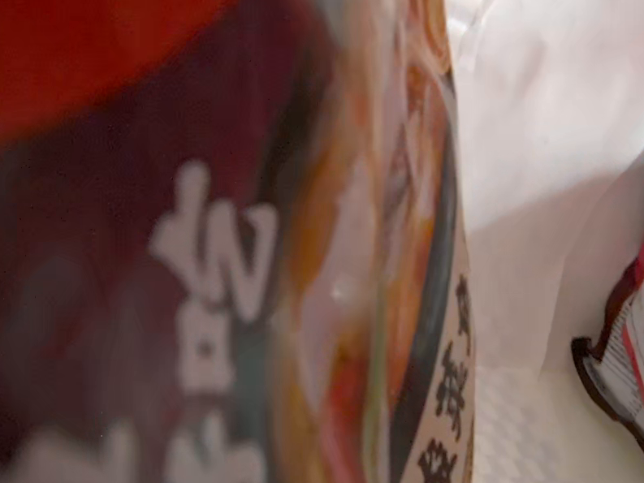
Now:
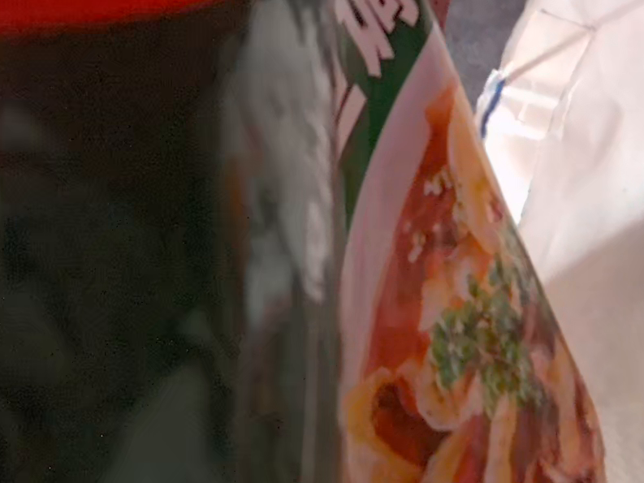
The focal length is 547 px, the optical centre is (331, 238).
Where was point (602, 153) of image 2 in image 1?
[518, 92]
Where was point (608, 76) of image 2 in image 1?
[531, 3]
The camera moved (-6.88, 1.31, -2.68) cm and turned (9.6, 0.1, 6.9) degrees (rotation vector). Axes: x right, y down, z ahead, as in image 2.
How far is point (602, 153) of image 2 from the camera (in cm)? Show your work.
In image 1: (518, 92)
Lens distortion: small, but non-square pixels can throw off triangulation
Depth by eye: about 32.2 cm
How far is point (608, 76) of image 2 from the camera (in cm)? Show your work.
In image 1: (531, 3)
Lens distortion: small, but non-square pixels can throw off triangulation
Depth by eye: about 29.9 cm
